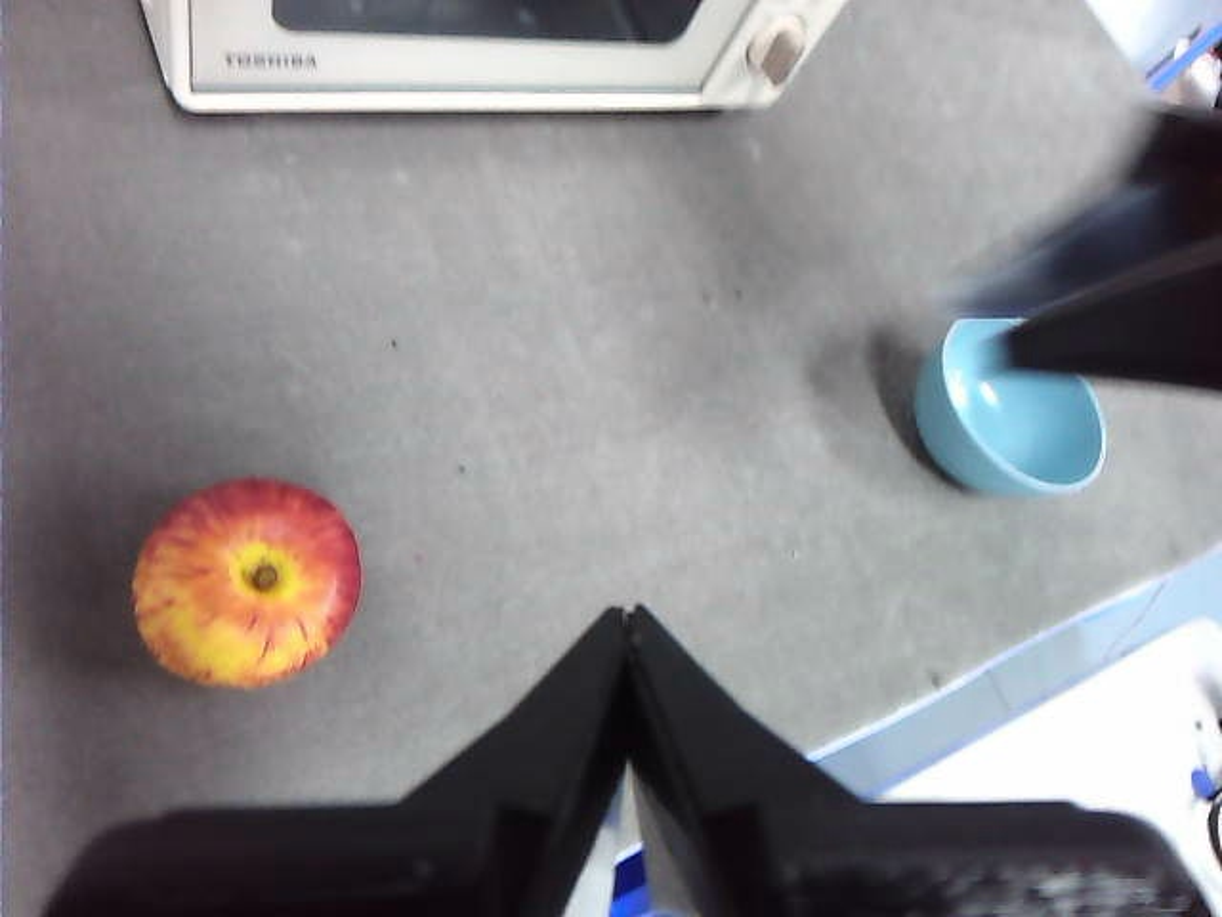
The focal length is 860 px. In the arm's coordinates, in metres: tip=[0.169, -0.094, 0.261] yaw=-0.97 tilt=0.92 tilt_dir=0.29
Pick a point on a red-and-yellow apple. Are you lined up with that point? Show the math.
Red-and-yellow apple: pixel (245, 583)
Where the gripper would land if lowered straight down: (382, 837)
Offset right in the picture ≈ -0.063 m
Offset up in the picture ≈ 0.070 m
Picture right, in the arm's axes = (cos(yaw), sin(yaw)) = (cos(-0.97), sin(-0.97)) = (0.565, -0.825)
Picture up, in the arm's axes = (-sin(yaw), cos(yaw)) = (0.825, 0.565)
Move = offset right × picture right + offset up × picture up = -0.063 × (0.565, -0.825) + 0.070 × (0.825, 0.565) = (0.022, 0.092) m
New position = tip + move = (0.169, -0.094) + (0.022, 0.092) = (0.191, -0.002) m
Distance to move = √(0.022² + 0.092²) = 0.095 m
Lined up (within 0.02 m)? 0.095 ≥ 0.02, so no
